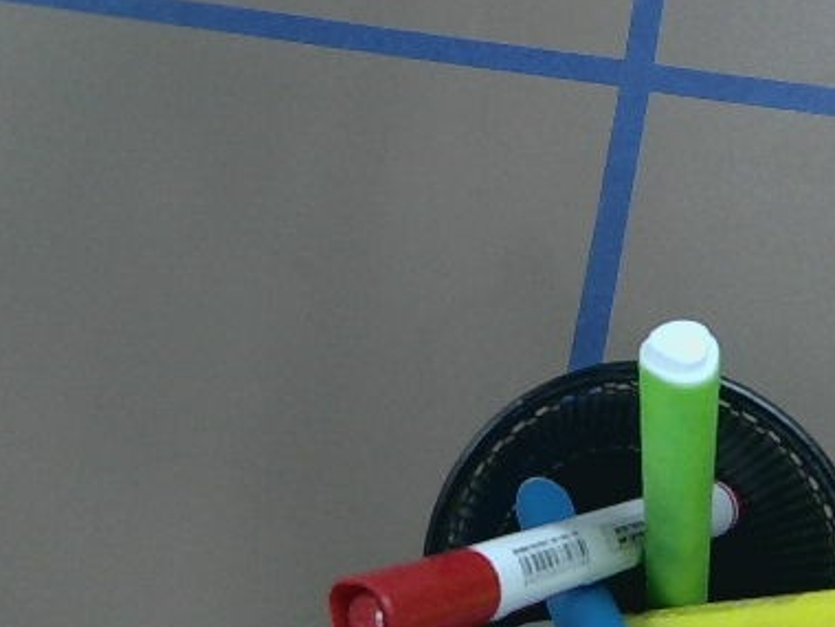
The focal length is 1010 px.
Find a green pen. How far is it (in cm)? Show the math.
Pixel: (680, 364)
Endpoints: (642, 464), (713, 464)
Span in the image = 713 - 642 = 71 px
True span: about 1.4 cm
Depth = focal length * true span / span in the image = 1010 * 1.4 / 71 = 19.9 cm
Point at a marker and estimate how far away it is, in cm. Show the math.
Pixel: (392, 610)
Endpoints: (483, 545), (502, 617)
Span in the image = sqrt((502 - 483)^2 + (617 - 545)^2) = 74 px
True span: about 1.4 cm
Depth = focal length * true span / span in the image = 1010 * 1.4 / 74 = 19.1 cm
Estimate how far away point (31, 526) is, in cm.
31.0
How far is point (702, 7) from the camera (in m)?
0.339
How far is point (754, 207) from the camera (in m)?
0.320
